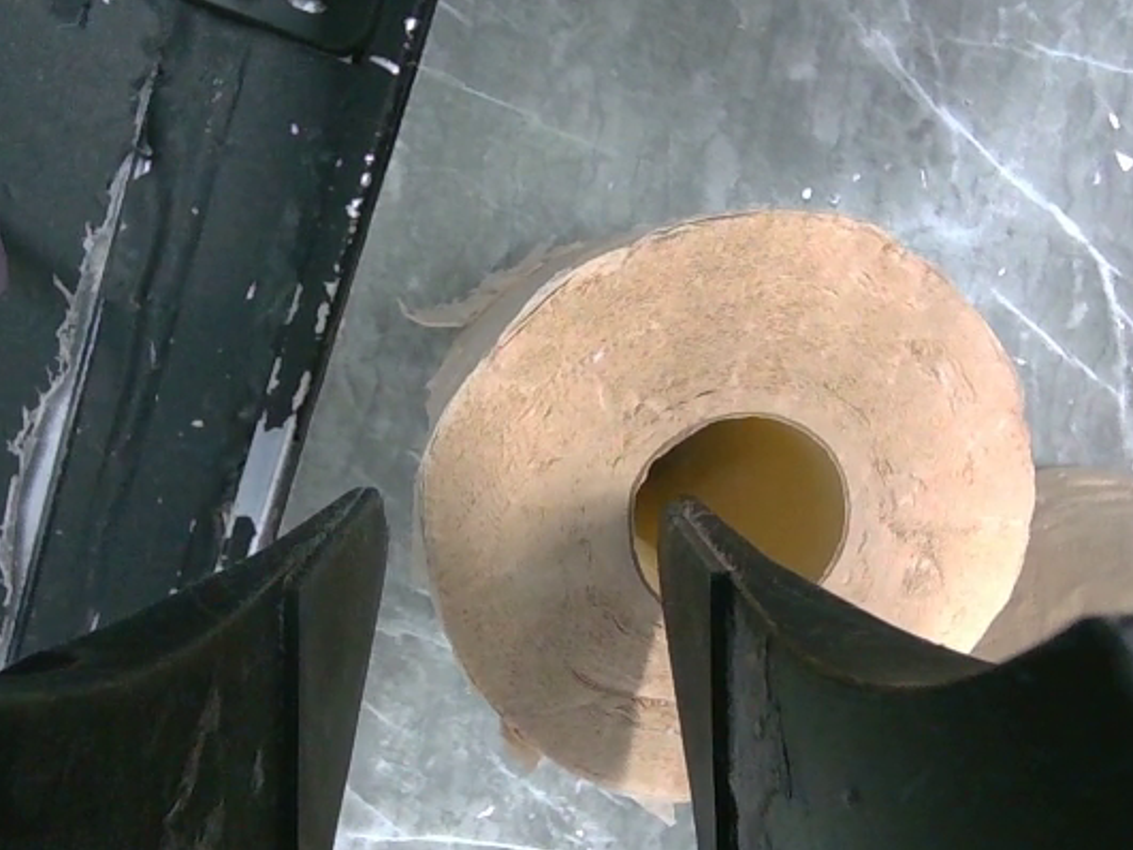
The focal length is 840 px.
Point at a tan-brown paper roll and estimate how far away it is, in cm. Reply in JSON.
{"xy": [858, 394], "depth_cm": 14.9}
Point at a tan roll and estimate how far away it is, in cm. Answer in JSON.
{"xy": [1123, 543], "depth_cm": 20.7}
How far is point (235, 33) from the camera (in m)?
0.220
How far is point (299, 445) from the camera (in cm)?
24.6
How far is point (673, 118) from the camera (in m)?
0.240
